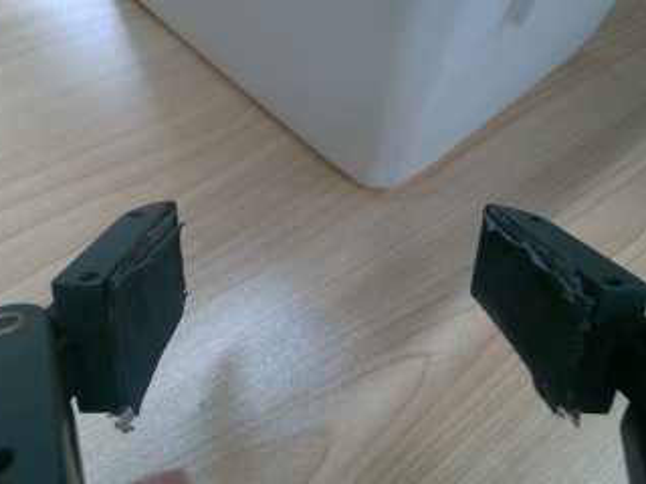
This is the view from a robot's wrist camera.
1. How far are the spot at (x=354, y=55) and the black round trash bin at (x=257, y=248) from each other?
no black round trash bin in view
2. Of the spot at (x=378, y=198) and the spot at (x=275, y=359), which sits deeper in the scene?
the spot at (x=378, y=198)
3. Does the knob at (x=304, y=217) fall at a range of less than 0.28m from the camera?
can't see any knob
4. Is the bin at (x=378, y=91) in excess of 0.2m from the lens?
nope
